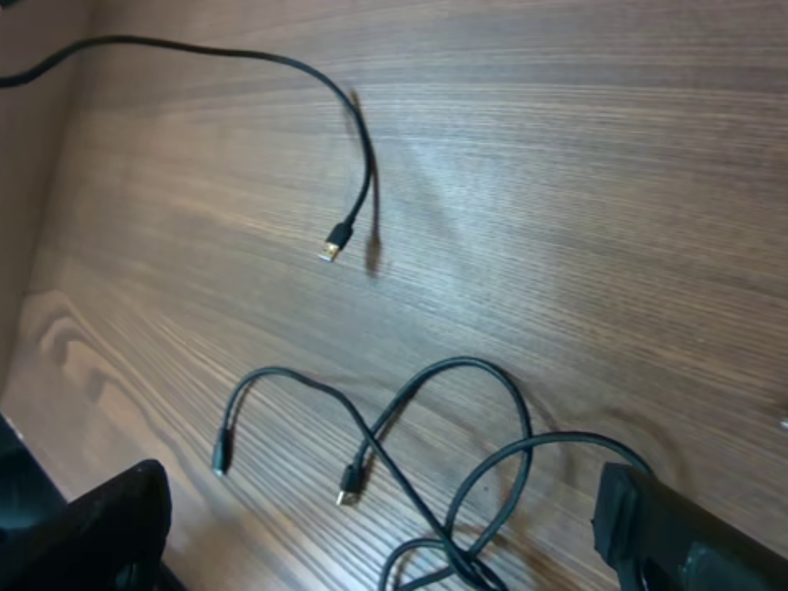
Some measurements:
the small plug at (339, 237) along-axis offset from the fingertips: 0.34 m.
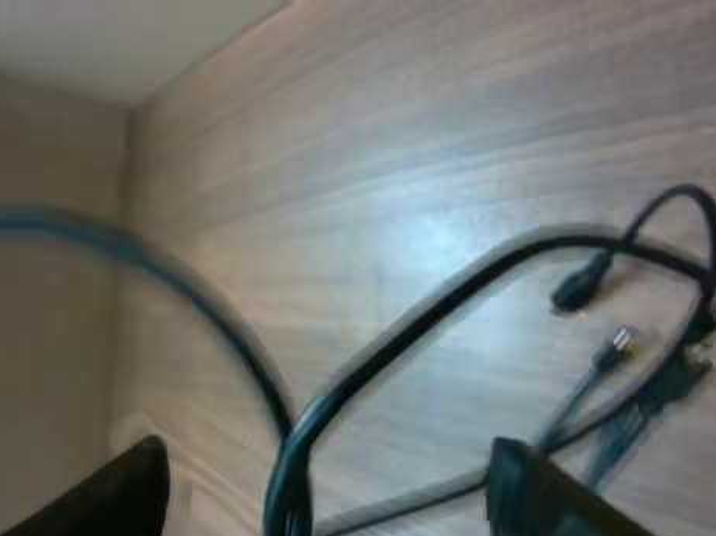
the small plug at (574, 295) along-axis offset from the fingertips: 0.22 m.
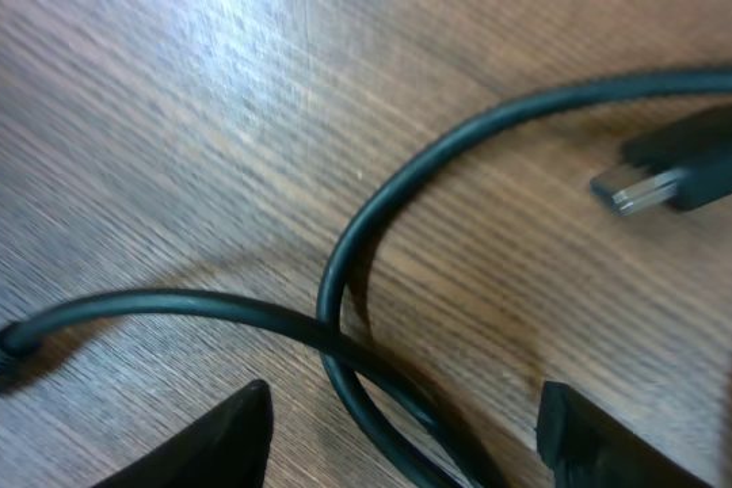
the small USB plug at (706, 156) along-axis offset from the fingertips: 0.02 m.
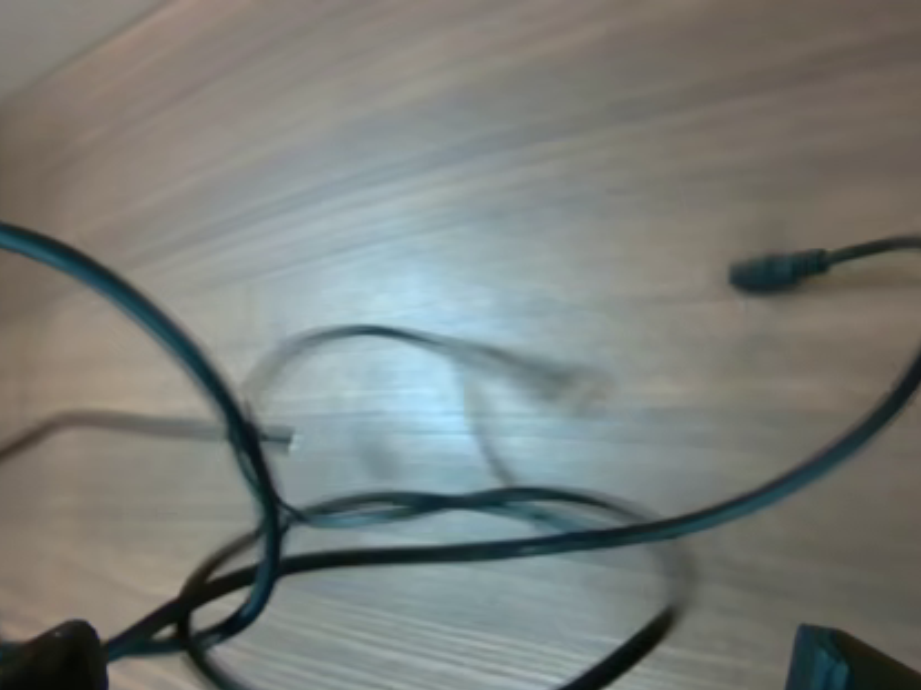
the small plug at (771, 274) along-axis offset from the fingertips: 0.26 m.
